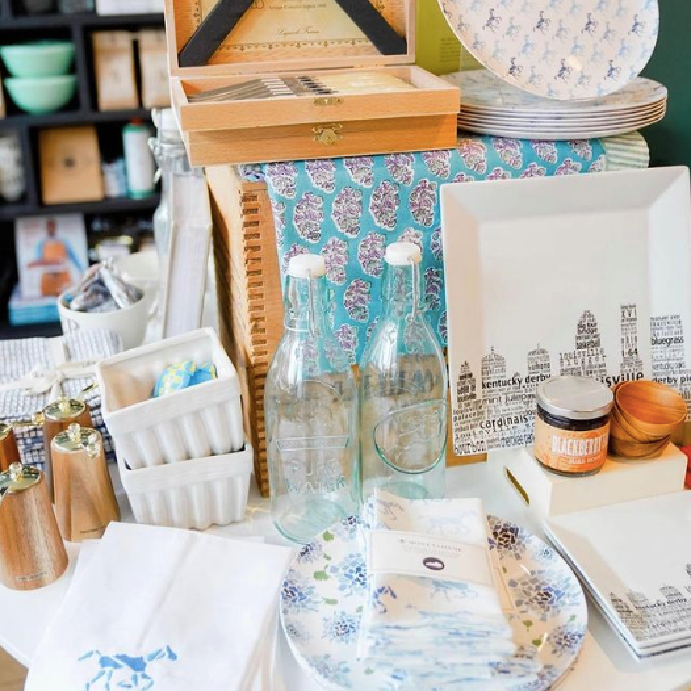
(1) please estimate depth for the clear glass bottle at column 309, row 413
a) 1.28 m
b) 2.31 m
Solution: a) 1.28 m
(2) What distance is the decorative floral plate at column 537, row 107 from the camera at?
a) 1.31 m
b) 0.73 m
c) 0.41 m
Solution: a) 1.31 m
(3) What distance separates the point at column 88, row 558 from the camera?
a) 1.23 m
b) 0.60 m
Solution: a) 1.23 m
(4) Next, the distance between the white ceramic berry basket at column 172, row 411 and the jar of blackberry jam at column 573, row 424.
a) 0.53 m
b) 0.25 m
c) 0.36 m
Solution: c) 0.36 m
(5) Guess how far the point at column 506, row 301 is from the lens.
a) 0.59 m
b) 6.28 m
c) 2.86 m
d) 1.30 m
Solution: d) 1.30 m
